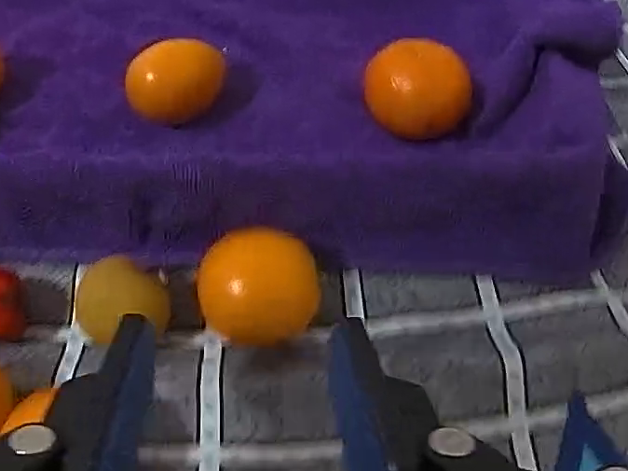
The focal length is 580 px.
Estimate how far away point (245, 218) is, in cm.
16.8
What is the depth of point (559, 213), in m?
0.16
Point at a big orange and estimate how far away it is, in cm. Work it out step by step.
Location: (258, 286)
Endpoints: (196, 287), (321, 287)
Apparent size = 321 - 196 = 125 px
Actual size ≈ 3.4 cm
Distance from the camera = focal length × actual size / apparent size = 580 × 3.4 / 125 = 15.8 cm
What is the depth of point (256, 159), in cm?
16.3
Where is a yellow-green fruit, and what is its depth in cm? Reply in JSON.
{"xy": [120, 296], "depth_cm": 15.4}
